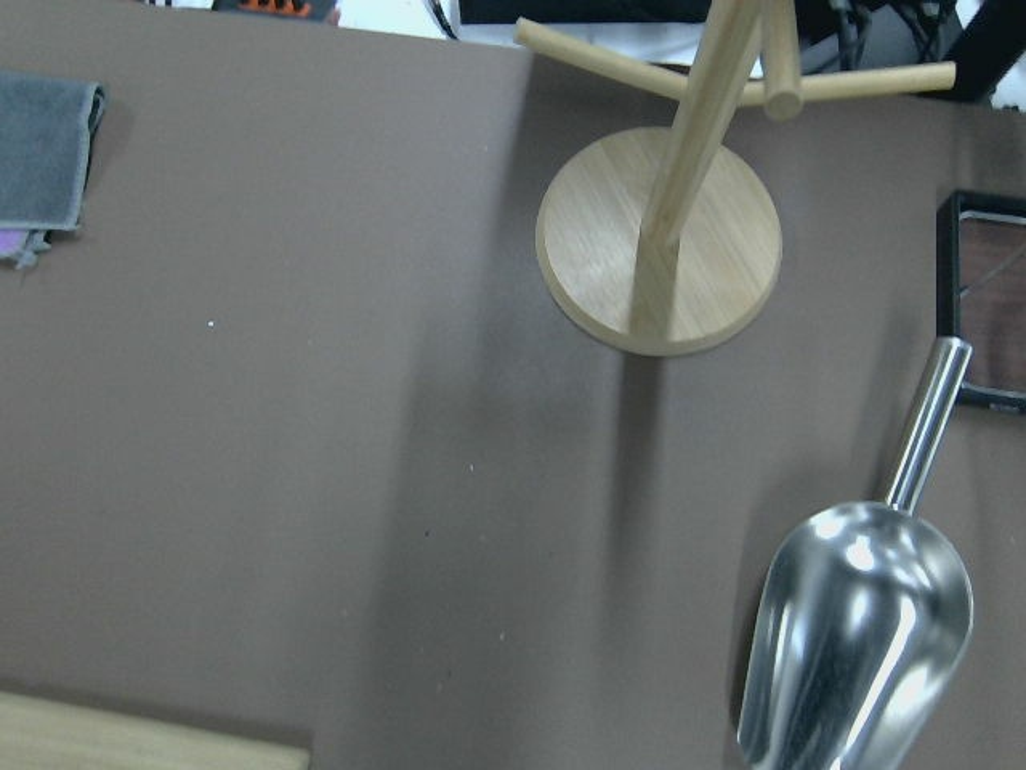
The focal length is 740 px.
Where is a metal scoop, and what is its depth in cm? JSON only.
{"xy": [863, 624], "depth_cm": 36.7}
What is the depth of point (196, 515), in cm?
41.6
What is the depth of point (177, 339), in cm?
44.7
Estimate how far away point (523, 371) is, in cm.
43.8
